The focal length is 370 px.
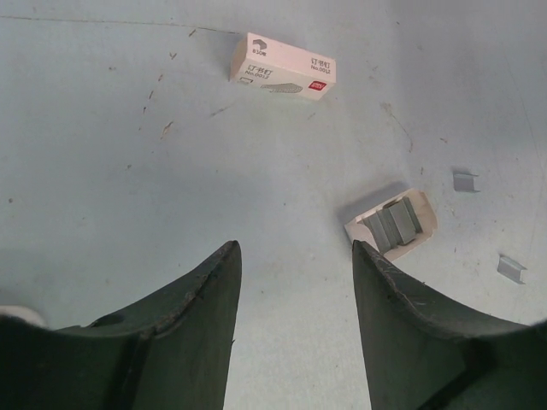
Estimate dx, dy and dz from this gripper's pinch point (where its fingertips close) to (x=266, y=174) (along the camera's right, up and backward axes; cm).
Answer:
(-1.3, 3.6, -6.3)

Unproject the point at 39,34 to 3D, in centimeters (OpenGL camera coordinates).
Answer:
(-11.0, 8.1, -18.1)

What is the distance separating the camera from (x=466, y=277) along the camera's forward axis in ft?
0.845

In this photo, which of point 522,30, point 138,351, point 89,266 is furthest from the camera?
point 522,30

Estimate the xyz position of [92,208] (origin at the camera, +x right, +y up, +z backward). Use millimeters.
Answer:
(-83, -2, -176)

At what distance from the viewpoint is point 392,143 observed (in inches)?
9.95

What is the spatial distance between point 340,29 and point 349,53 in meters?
0.018

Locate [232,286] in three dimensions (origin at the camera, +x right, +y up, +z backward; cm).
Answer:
(-1.4, -2.8, -12.8)

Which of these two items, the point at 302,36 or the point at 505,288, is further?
the point at 505,288

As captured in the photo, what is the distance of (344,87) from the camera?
24.6 centimetres

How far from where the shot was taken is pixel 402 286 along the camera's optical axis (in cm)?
9.4

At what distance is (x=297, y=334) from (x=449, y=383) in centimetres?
15.4

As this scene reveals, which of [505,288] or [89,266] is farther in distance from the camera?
[505,288]

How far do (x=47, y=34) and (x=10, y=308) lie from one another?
0.126 meters

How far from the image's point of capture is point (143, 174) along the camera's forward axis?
18.7 cm

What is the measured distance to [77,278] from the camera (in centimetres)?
16.8

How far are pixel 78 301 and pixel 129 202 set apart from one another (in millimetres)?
49

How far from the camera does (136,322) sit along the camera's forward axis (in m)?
0.074

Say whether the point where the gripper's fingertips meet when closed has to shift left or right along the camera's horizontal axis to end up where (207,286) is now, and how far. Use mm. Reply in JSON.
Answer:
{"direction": "left", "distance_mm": 27}

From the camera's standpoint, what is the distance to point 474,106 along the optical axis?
0.971ft

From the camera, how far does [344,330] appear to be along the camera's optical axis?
0.697 ft

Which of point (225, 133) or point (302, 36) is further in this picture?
point (302, 36)

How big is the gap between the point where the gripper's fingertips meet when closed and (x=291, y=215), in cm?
6.5

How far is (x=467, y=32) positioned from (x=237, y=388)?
1.094 ft

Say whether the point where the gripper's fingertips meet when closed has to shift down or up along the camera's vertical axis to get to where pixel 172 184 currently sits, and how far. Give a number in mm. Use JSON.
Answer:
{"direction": "up", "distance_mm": 29}

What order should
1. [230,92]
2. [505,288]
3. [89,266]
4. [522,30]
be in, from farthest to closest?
[522,30], [505,288], [230,92], [89,266]

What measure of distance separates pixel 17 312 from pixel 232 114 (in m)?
0.136
